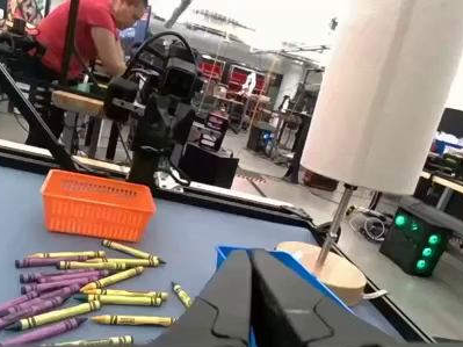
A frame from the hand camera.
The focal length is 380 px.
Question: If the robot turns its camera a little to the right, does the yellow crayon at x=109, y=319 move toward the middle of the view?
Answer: No

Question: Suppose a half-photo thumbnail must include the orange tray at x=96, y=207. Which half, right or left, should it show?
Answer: Left

